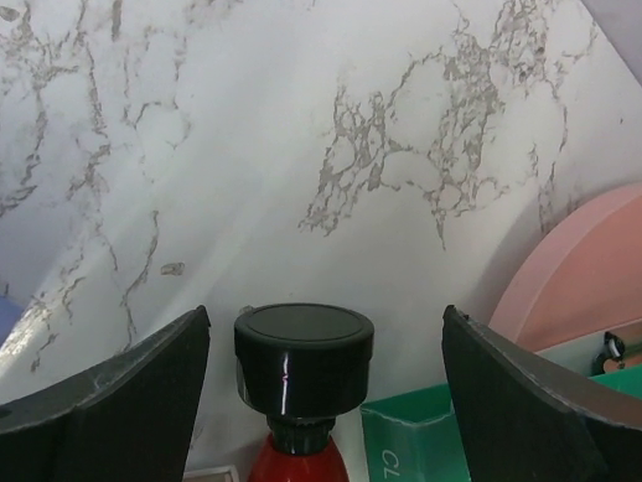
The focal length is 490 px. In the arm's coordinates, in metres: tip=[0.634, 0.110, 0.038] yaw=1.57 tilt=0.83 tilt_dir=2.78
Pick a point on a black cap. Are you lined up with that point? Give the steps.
Black cap: pixel (303, 353)
Going straight down, the gripper lands at: (323, 323)
Error right in the picture ≈ -0.012 m
Error up in the picture ≈ -0.003 m
Picture right, in the arm's axes = (cos(yaw), sin(yaw)) = (cos(1.57), sin(1.57)) = (0.001, 1.000)
Picture up, in the arm's axes = (-sin(yaw), cos(yaw)) = (-1.000, 0.001)
Move = error right · picture right + error up · picture up = -0.012 · (0.001, 1.000) + (-0.003) · (-1.000, 0.001) = (0.003, -0.012) m
Goal = tip + move = (0.634, 0.110) + (0.003, -0.012) = (0.637, 0.098) m
Distance to move = √(0.003² + (-0.012)²) = 0.012 m
Lined up (within 0.02 m)? 0.012 < 0.02, so yes
